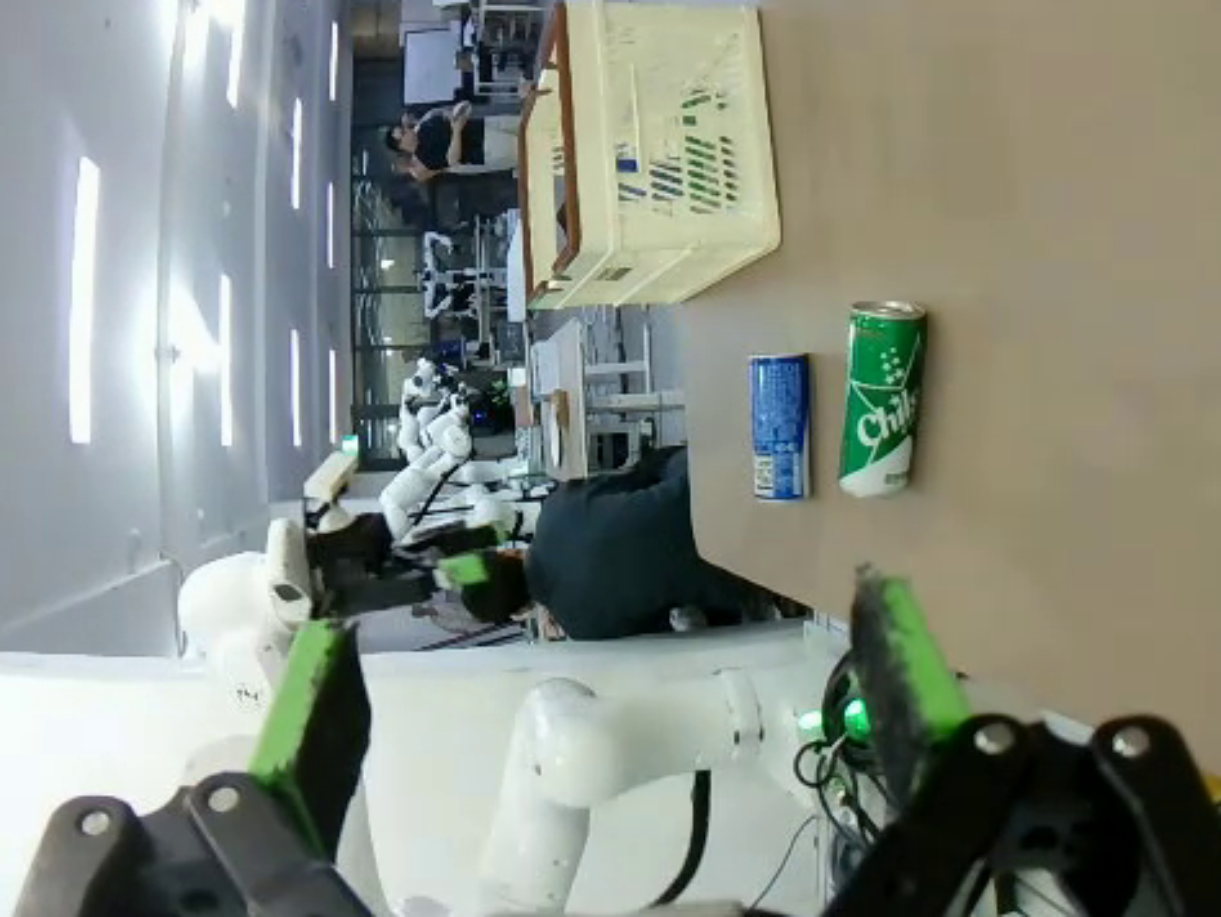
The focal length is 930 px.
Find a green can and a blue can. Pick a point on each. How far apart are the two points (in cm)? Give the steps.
Green can: at (884, 330), depth ≈ 60.8 cm
Blue can: at (781, 379), depth ≈ 81.1 cm
Difference across the image ≈ 5.2 cm
Depth difference = 81.1 − 60.8 = 20.3 cm
Straight-line distance = √(difference across the image² + depth difference²) = √(5.2² + 20.3²) = 21.0 cm
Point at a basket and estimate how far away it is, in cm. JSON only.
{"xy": [650, 194], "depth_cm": 84.8}
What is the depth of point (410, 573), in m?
0.796
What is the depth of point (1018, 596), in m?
0.518
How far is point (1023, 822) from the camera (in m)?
0.089
